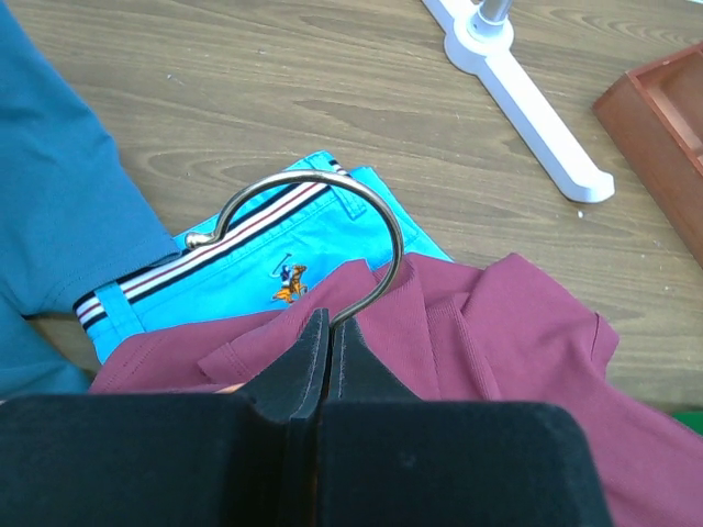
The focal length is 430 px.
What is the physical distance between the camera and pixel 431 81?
0.396 m

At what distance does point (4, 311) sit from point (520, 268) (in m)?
0.336

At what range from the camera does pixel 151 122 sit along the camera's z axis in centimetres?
34.4

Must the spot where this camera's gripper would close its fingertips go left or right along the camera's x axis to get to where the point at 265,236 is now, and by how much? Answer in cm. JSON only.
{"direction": "left", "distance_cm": 5.5}

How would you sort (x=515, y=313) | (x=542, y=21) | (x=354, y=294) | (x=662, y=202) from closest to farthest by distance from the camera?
(x=354, y=294), (x=515, y=313), (x=662, y=202), (x=542, y=21)

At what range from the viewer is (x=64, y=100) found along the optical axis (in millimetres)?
268

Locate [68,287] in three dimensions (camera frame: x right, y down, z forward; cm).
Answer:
(-16.8, 1.1, 25.0)

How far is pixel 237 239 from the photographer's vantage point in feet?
0.955

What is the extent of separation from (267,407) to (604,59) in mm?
515

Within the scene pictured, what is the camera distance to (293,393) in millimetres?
80

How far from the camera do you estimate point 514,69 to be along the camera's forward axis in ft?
1.270

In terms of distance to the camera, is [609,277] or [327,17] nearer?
[609,277]

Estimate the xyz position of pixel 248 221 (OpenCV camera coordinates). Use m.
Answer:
(-0.072, -0.033, 0.295)

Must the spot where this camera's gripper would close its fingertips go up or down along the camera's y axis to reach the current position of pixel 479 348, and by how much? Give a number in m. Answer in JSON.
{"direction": "down", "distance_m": 0.031}

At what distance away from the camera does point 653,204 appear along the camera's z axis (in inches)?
15.43

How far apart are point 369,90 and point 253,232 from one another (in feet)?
0.596

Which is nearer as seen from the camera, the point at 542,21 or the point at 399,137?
the point at 399,137

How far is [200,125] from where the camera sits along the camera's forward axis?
350 millimetres

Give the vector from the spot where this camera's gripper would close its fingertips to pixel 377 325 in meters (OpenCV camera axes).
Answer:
(0.020, 0.015, 0.105)

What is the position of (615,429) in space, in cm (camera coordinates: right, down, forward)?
(14.7, 9.1, 23.9)

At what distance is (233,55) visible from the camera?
37.4 cm

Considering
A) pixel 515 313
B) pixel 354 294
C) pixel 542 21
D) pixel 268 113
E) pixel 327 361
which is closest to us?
pixel 327 361

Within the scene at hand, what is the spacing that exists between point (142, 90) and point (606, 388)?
0.404m

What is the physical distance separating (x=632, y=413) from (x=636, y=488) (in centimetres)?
3.9

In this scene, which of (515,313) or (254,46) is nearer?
(515,313)

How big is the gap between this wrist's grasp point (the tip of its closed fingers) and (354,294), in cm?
10.6

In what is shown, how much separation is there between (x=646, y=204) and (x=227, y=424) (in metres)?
0.456
